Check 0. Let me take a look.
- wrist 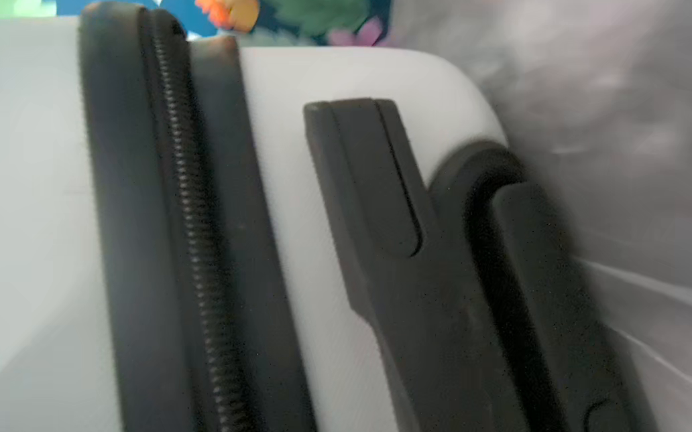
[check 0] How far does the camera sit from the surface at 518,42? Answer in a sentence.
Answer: Looking through the camera, the surface at 518,42 is about 152 mm away.
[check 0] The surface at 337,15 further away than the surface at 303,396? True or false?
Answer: true
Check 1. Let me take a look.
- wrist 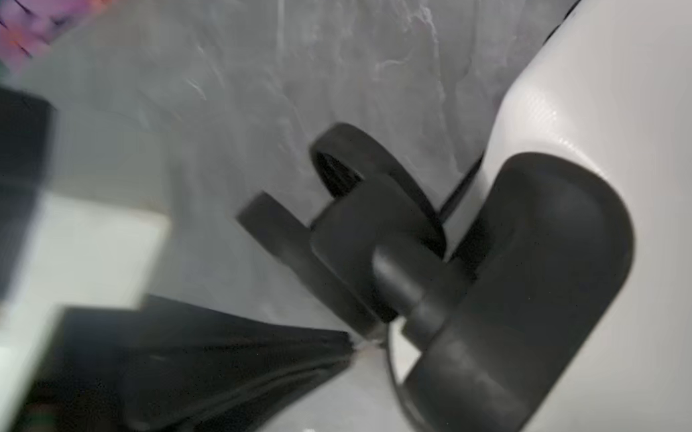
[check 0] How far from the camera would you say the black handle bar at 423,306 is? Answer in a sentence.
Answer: The image puts the black handle bar at 423,306 at a depth of 98 mm.
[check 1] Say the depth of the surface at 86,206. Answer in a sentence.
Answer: Looking through the camera, the surface at 86,206 is about 99 mm away.
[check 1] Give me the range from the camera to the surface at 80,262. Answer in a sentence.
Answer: Relative to the camera, the surface at 80,262 sits at a depth of 103 mm.
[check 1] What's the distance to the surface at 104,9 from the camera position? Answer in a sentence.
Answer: In camera coordinates, the surface at 104,9 has a depth of 533 mm.
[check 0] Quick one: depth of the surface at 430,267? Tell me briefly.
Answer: The depth of the surface at 430,267 is 102 mm.
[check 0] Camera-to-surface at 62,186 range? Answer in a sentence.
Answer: In camera coordinates, the surface at 62,186 has a depth of 120 mm.
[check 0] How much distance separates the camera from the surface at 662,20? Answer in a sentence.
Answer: In camera coordinates, the surface at 662,20 has a depth of 90 mm.
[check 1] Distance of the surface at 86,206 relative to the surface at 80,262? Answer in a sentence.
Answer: The surface at 86,206 lies at a distance from the surface at 80,262 of about 11 mm.
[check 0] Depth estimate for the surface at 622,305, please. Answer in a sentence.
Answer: Seen from the camera, the surface at 622,305 lies at a depth of 116 mm.
